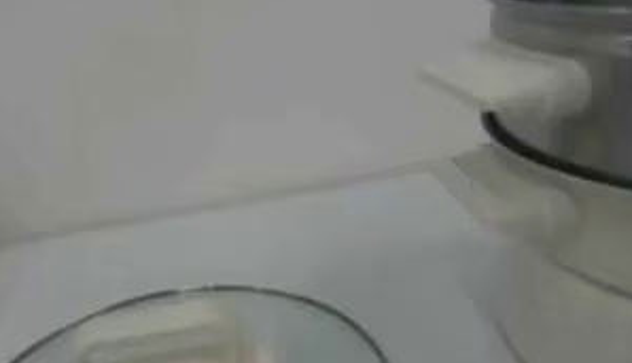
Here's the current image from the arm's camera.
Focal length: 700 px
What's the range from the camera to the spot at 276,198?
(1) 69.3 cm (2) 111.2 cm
1

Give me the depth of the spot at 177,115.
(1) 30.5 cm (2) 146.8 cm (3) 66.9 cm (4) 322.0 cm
3

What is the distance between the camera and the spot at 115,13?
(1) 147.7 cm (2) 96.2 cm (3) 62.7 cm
3

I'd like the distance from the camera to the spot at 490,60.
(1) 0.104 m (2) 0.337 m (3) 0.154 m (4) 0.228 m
2

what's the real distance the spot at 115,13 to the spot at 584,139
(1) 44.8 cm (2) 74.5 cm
1

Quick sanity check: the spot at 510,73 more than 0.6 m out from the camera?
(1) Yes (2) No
2

